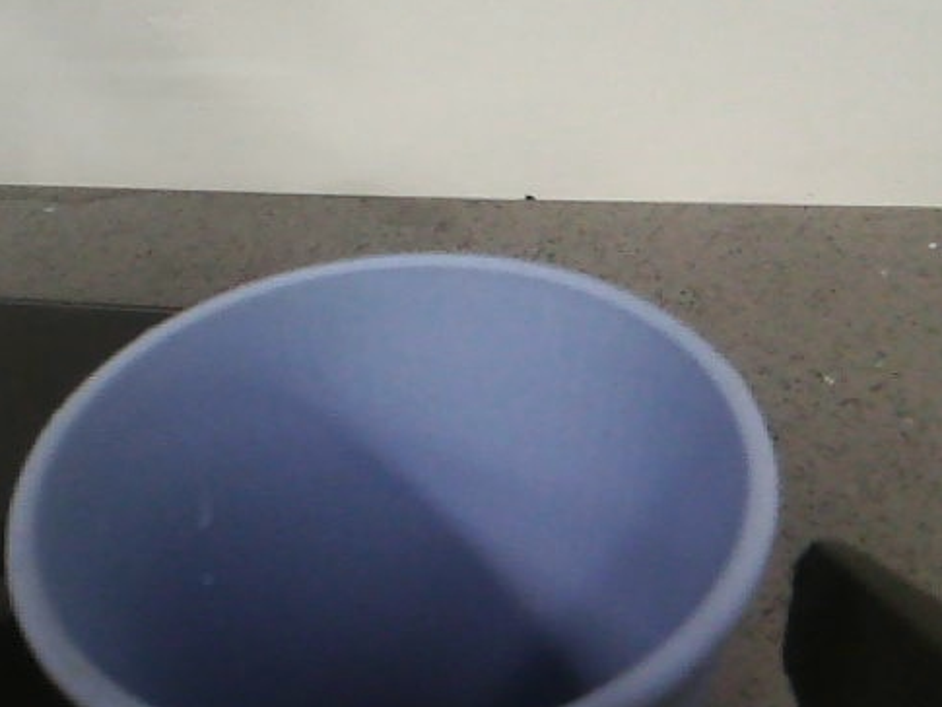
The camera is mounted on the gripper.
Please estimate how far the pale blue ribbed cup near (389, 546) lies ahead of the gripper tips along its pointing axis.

The pale blue ribbed cup near (389, 546): 0.030 metres.

